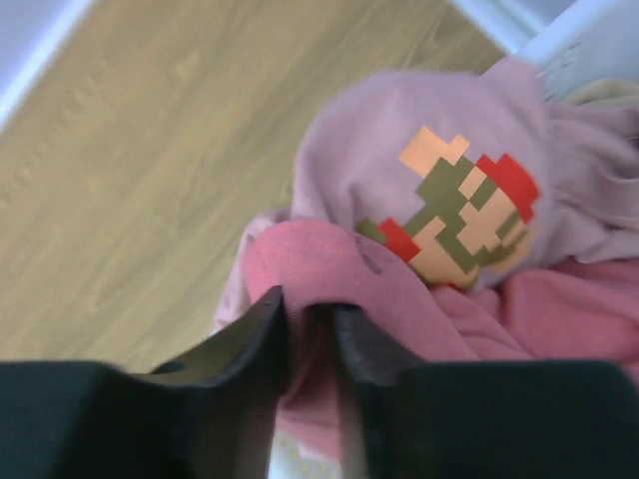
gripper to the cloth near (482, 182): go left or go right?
Right, no doubt.
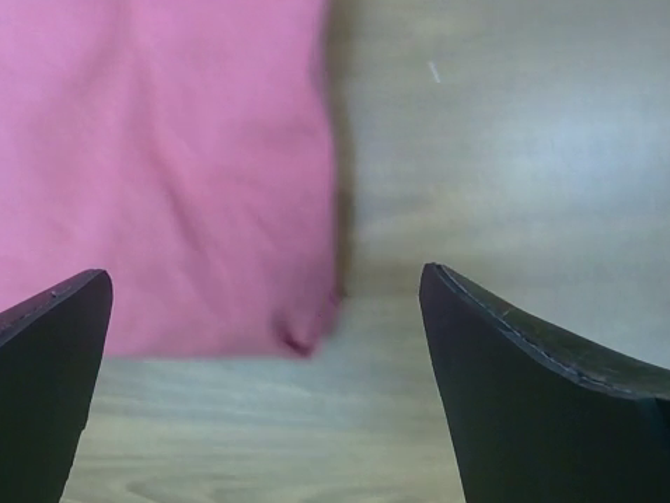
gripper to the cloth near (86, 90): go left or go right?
Left, no doubt.
